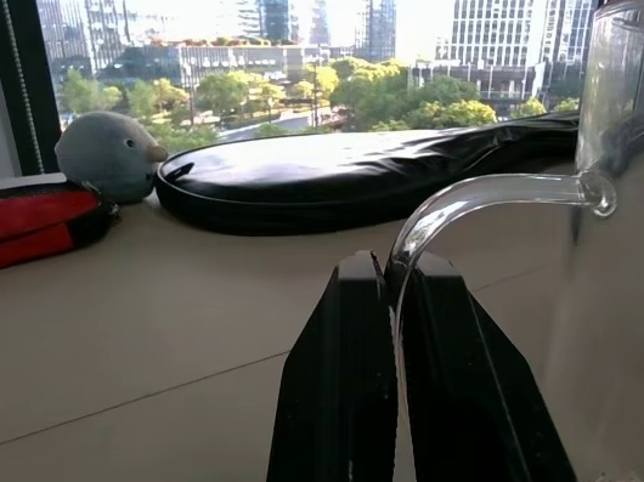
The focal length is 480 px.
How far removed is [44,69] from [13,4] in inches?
2.74

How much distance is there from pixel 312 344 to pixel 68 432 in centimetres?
11.7

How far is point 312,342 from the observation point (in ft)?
0.23

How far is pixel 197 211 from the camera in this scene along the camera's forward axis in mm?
303

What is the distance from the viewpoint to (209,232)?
310 mm

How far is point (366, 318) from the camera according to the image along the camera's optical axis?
0.236 ft

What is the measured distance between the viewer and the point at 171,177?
32.6cm

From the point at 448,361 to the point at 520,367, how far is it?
1.1cm

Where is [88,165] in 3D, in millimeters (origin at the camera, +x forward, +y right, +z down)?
(324, -154, -50)

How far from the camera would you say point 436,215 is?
9.0cm

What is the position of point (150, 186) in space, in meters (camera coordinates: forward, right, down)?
(0.346, -0.121, -0.039)

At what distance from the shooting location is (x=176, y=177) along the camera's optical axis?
0.33 metres

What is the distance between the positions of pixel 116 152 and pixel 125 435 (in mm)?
231

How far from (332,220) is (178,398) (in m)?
0.16

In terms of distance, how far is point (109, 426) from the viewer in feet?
0.50

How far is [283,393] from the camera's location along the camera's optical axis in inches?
2.61

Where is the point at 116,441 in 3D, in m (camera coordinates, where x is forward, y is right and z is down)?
(0.146, -0.060, 0.059)

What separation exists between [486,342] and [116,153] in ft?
1.03
